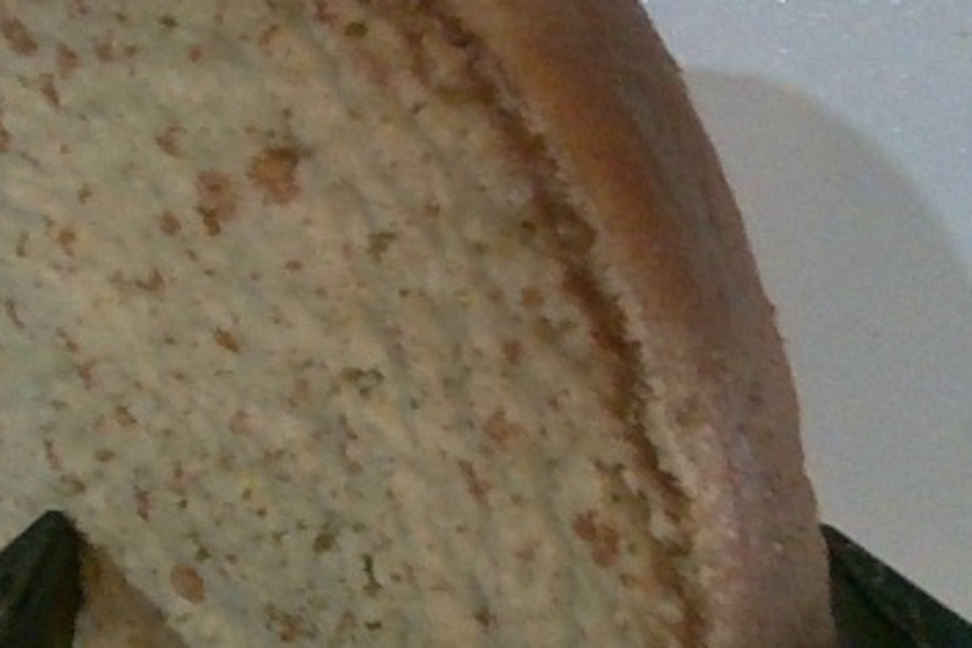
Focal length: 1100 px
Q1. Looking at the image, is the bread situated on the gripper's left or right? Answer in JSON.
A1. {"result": "left"}

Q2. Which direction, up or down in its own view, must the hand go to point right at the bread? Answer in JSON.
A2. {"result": "up"}

